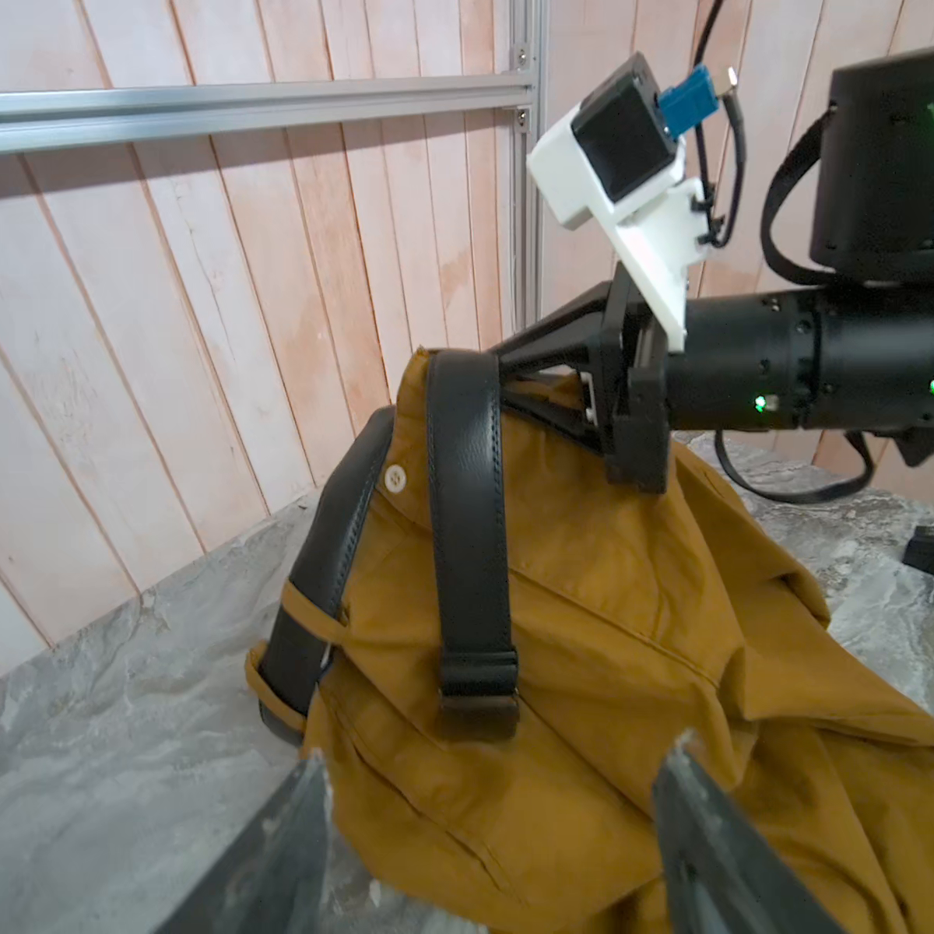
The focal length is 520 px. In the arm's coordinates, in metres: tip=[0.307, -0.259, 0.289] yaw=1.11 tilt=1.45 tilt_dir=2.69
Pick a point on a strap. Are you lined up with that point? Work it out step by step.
Strap: pixel (462, 397)
Going straight down, the gripper lands: below the picture
Gap right in the picture ≈ -0.014 m
Gap up in the picture ≈ 0.166 m
Picture right, in the arm's axes = (cos(yaw), sin(yaw)) = (cos(1.11), sin(1.11)) = (0.445, 0.896)
Picture up, in the arm's axes = (-sin(yaw), cos(yaw)) = (-0.896, 0.445)
Move = gap right * picture right + gap up * picture up = -0.014 * (0.445, 0.896) + 0.166 * (-0.896, 0.445) = (-0.155, 0.061) m
New position = tip + move = (0.307, -0.259) + (-0.155, 0.061) = (0.152, -0.198) m
Distance to move = sqrt((-0.155)^2 + 0.061^2) = 0.167 m
Lined up (within 0.02 m)? 0.167 >= 0.02, so no
